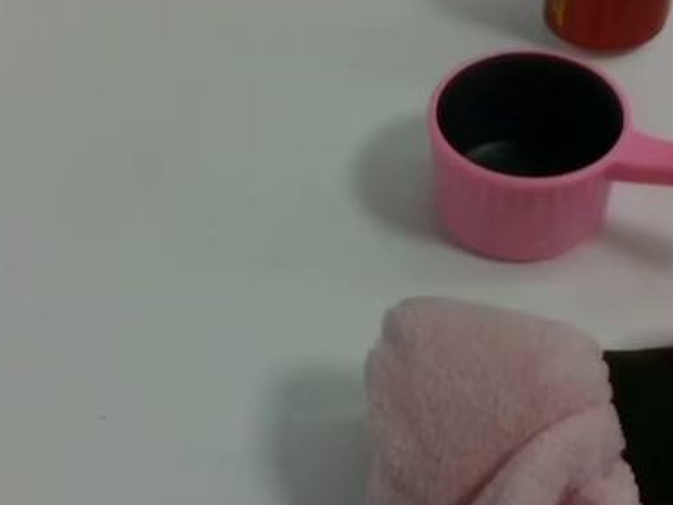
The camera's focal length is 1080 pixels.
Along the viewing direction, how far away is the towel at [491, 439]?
~14.4 inches.
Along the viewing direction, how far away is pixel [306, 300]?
~19.1 inches.
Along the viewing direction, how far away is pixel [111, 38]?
~24.6 inches.
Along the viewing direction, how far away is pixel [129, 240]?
~20.3 inches.
